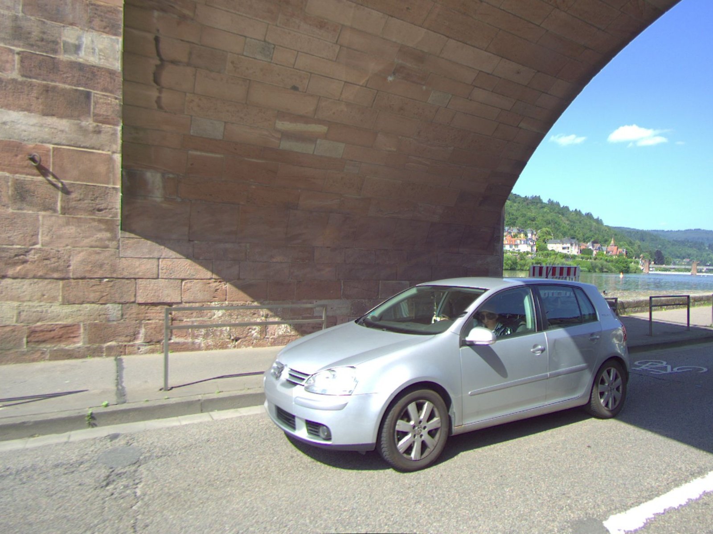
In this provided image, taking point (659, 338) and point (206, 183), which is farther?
point (659, 338)

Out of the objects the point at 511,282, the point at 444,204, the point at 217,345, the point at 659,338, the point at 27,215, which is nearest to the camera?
the point at 511,282

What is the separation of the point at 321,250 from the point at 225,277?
5.62 feet

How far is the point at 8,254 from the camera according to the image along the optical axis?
5794mm

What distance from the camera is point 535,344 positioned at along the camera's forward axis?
13.1 feet

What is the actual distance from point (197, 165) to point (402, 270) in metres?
4.20

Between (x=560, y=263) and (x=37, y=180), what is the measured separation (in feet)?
38.5

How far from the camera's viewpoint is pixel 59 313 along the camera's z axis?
6.06 m

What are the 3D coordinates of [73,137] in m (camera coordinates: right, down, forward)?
(-3.78, -1.67, 6.05)

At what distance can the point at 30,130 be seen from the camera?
5842mm

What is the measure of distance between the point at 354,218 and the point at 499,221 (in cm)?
489

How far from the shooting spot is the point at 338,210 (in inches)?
302

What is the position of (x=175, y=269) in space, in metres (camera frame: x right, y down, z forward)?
(-2.72, 0.04, 6.73)

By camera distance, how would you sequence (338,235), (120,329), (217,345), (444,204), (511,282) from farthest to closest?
1. (444,204)
2. (338,235)
3. (217,345)
4. (120,329)
5. (511,282)

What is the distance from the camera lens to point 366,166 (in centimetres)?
743

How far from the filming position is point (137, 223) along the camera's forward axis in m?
6.40

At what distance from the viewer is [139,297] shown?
6.52m

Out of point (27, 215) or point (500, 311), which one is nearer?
point (500, 311)

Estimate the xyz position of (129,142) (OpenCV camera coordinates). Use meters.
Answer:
(-2.96, -1.57, 5.85)

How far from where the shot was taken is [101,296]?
626 centimetres

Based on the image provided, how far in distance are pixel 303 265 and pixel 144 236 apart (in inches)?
97.8

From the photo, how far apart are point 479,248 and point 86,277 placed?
7344 mm

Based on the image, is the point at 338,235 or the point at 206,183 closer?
the point at 206,183
